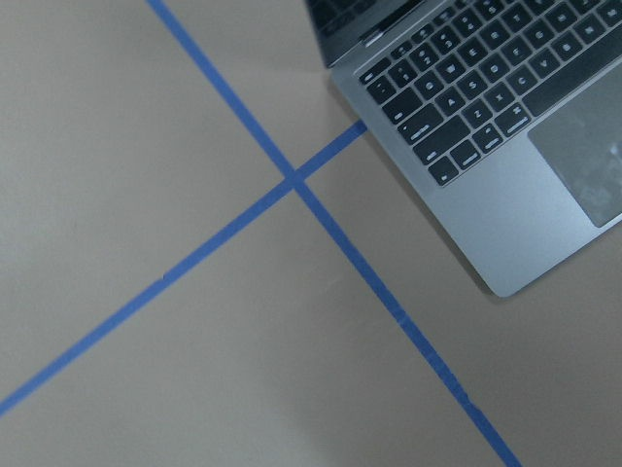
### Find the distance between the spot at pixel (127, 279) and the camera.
36.0 cm.

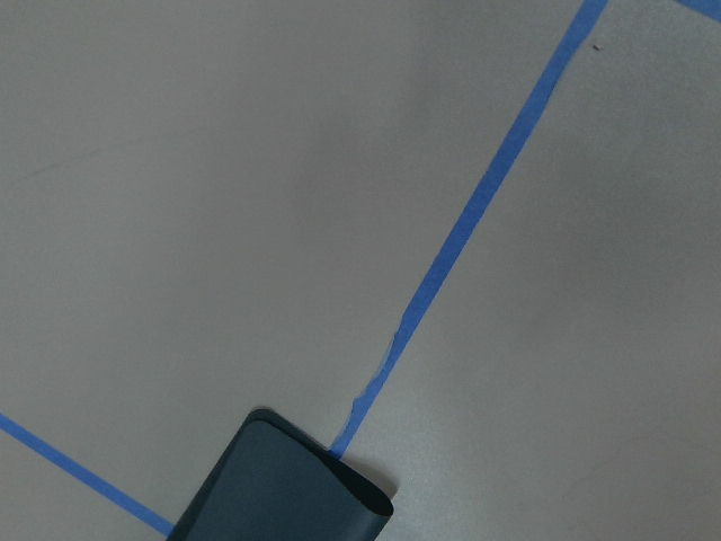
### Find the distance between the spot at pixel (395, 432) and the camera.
29.5 cm.

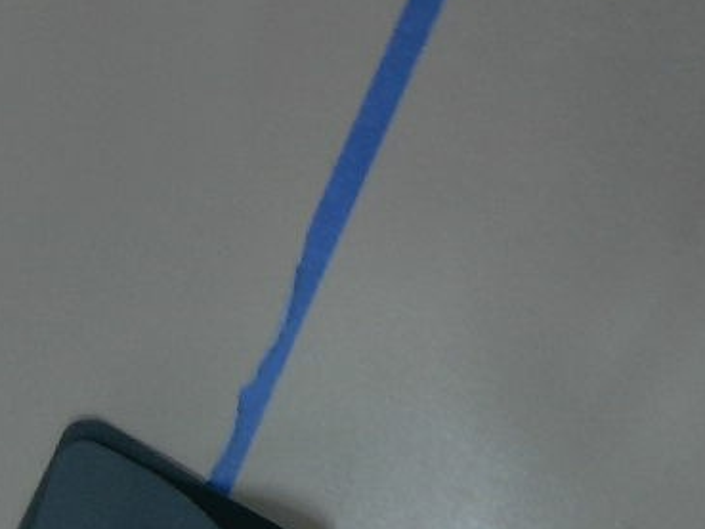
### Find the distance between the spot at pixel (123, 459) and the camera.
29.8 cm.

